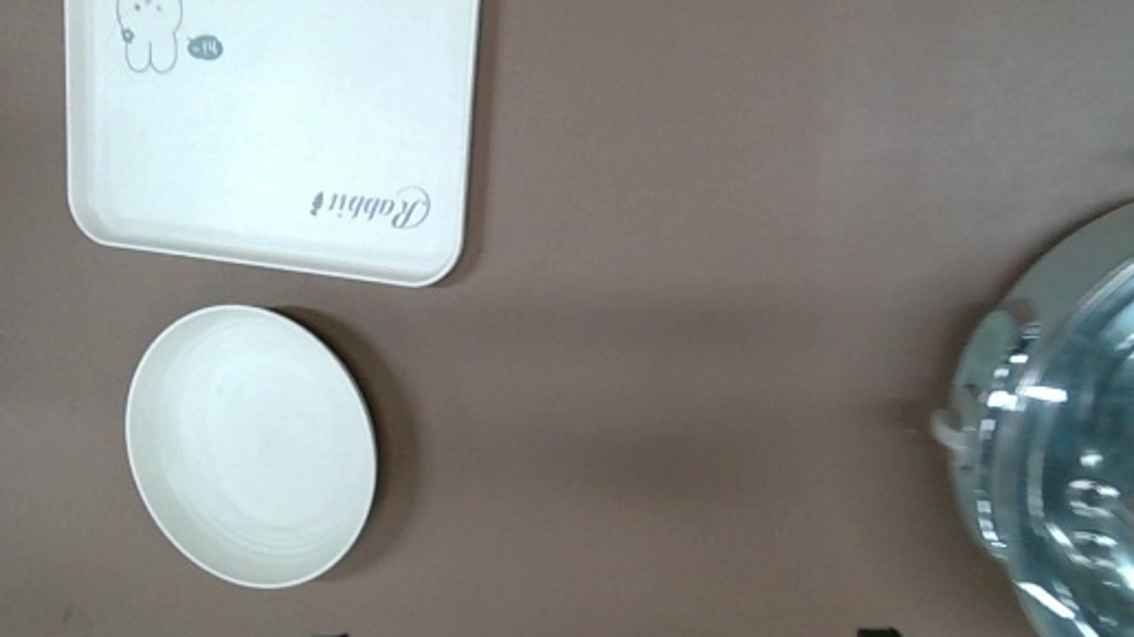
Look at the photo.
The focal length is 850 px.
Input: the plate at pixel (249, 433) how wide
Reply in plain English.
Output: I'd say 19.7 centimetres.
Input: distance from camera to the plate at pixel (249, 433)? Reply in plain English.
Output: About 59.7 centimetres.
